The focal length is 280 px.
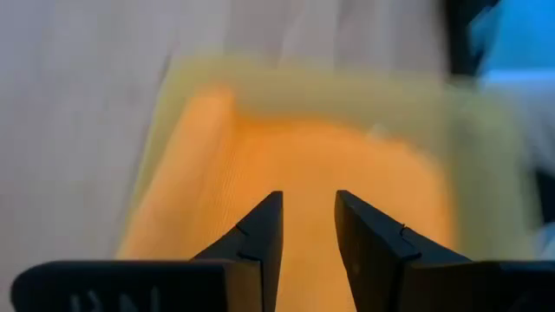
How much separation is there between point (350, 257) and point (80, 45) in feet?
0.83

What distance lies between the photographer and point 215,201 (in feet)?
0.60

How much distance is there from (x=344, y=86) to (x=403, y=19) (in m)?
0.09

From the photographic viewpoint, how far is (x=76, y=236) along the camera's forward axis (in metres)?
0.17

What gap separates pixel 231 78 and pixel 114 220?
0.13 m

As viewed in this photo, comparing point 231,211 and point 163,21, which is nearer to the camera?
point 231,211

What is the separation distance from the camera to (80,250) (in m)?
0.17

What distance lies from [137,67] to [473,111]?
263 millimetres

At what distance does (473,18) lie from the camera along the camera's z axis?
243 millimetres

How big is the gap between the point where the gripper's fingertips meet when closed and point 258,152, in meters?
0.09

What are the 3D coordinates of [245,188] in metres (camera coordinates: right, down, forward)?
(-0.023, 0.020, 0.187)

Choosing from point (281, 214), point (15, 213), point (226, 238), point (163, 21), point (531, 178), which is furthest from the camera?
point (163, 21)

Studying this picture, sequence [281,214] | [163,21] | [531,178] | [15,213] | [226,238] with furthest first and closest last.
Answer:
[163,21] → [531,178] → [15,213] → [281,214] → [226,238]

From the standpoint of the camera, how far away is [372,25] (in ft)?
0.79

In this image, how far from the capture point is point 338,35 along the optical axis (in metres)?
0.23

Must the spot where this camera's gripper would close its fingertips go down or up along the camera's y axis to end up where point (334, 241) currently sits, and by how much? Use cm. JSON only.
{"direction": "down", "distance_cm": 3.3}

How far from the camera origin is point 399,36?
0.783 ft

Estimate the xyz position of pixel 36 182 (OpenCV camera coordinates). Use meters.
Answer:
(-0.159, 0.015, 0.181)

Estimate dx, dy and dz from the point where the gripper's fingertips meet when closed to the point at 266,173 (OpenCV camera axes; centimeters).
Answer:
(-1.9, -0.9, 8.1)

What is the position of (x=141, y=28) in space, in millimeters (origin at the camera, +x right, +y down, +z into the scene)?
(-113, -106, 227)

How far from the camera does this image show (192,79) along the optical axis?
0.699ft

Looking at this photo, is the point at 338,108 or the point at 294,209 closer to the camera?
the point at 294,209

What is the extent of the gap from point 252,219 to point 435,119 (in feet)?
0.62

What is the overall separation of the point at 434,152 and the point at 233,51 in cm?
17.0

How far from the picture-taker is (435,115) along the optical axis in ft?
0.70

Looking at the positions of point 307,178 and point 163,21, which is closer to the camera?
point 307,178

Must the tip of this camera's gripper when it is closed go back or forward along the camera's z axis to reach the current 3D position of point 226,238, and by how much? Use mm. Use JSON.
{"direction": "back", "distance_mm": 41}
